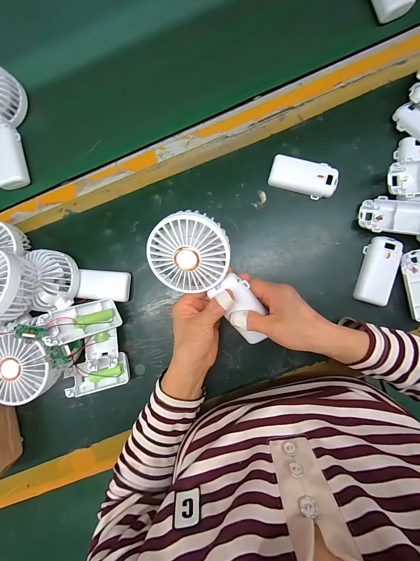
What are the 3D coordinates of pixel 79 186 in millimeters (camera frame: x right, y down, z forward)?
(-203, -146, 376)

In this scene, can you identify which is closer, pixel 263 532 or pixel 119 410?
pixel 263 532

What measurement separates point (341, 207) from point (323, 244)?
5.9cm

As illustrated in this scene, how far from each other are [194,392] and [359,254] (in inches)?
11.76

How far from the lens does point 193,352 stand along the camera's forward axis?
26.5 cm

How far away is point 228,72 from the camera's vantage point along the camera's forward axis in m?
0.434

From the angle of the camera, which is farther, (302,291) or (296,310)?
(302,291)

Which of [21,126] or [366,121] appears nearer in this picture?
[366,121]

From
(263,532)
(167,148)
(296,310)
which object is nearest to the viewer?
(263,532)

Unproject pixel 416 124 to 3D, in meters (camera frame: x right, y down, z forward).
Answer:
(0.288, -0.217, 0.336)

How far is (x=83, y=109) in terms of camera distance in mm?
422

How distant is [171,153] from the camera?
368 millimetres

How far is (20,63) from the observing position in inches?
17.36

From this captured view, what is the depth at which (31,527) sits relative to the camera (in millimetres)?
1261

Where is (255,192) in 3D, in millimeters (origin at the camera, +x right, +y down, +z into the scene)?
(68, -131, 361)

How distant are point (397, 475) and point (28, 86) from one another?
0.681 meters

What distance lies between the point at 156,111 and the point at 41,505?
6.283ft

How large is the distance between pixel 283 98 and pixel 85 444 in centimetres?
60.0

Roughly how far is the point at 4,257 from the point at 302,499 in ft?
1.271

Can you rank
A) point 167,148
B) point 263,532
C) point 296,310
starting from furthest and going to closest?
point 167,148
point 296,310
point 263,532

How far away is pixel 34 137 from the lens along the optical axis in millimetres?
410

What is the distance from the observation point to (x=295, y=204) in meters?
0.357

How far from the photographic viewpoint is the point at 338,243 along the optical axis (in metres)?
0.351
